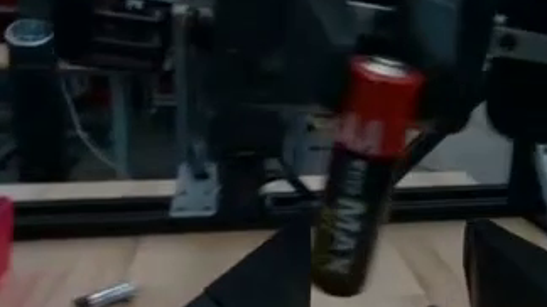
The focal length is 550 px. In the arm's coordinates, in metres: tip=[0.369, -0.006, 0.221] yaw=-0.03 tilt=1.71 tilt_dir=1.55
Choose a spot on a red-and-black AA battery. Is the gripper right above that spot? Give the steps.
Red-and-black AA battery: pixel (377, 118)
Spot straight below the gripper: (391, 245)
Offset right in the picture: about -0.004 m
Offset up in the picture: about -0.002 m
Picture right, in the arm's axes = (cos(yaw), sin(yaw)) = (cos(-0.03), sin(-0.03)) = (1.000, -0.030)
Picture up, in the arm's axes = (-sin(yaw), cos(yaw)) = (0.030, 1.000)
Move = offset right * picture right + offset up * picture up = -0.004 * (1.000, -0.030) + (-0.002) * (0.030, 1.000) = (-0.004, -0.002) m
New position = tip + move = (0.369, -0.006) + (-0.004, -0.002) = (0.365, -0.008) m
Distance to move = sqrt((-0.004)^2 + (-0.002)^2) = 0.004 m
Lined up (within 0.02 m)? 0.004 < 0.02, so yes
